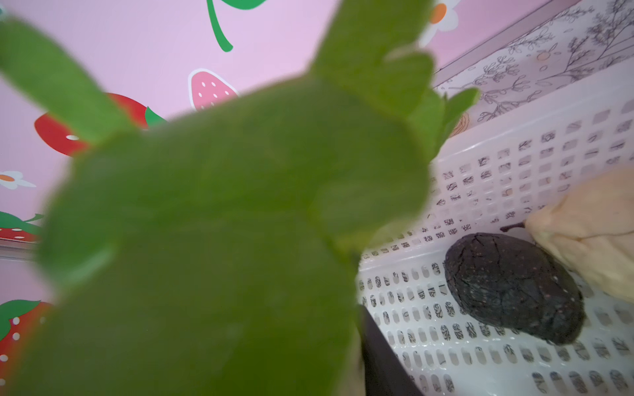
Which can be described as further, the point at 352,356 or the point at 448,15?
the point at 448,15

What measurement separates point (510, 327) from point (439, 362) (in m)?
0.071

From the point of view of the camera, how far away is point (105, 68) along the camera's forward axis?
0.258m

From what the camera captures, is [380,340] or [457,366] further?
[457,366]

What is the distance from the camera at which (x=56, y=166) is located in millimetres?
368

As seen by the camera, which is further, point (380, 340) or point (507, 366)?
point (507, 366)

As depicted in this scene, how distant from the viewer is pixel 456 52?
0.286 metres

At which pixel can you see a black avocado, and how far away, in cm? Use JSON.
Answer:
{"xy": [511, 288], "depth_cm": 14.1}

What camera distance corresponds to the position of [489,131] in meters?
0.132

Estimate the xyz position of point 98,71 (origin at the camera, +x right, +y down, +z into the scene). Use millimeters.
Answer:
(-252, -133, 259)

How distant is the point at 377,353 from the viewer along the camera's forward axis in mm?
67

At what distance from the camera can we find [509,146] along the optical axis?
13.4cm

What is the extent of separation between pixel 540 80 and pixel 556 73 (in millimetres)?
11

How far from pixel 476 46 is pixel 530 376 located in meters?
0.325

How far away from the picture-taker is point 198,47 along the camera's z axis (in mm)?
251

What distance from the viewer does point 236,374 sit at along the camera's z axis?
61mm

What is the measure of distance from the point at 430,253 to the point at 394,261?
0.117 ft

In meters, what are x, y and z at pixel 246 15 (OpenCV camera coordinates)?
(-0.070, -0.173, 0.232)
